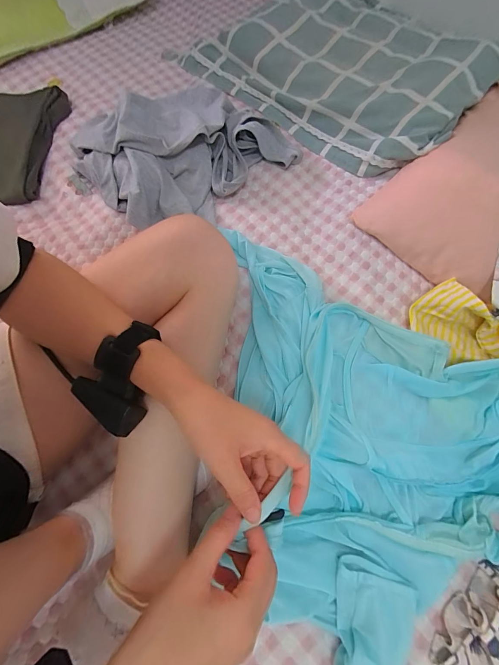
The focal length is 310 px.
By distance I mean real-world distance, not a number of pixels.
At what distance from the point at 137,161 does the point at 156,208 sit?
0.073m

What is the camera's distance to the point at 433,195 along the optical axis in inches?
15.61

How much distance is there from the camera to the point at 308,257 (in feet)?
1.483

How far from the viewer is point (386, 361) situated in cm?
38.6

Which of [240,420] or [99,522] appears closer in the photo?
[240,420]

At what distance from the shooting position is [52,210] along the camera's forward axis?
50.1 centimetres

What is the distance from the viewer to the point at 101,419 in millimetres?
297

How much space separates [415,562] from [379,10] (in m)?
0.852

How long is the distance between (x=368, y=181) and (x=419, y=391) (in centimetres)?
34.3

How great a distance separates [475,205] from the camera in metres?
0.374

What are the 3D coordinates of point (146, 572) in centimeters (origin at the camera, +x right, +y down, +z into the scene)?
(-9.3, 21.8, 31.0)

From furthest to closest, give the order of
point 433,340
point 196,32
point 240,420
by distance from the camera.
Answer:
point 196,32, point 433,340, point 240,420

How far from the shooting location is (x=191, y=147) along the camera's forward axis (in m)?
0.452

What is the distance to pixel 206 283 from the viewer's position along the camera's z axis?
326mm

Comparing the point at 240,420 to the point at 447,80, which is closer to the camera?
the point at 240,420

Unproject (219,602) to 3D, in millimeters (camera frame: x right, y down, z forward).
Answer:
(-19, 177, 223)

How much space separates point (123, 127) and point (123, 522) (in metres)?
0.511

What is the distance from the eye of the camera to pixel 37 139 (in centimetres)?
52.5

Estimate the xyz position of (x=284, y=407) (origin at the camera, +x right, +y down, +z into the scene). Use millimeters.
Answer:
(43, 86, 376)

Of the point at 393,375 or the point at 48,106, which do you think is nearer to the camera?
the point at 393,375

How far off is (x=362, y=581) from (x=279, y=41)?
0.785 metres

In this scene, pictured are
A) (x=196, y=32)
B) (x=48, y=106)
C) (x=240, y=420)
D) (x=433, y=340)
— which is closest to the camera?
(x=240, y=420)

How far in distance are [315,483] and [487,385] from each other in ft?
0.777
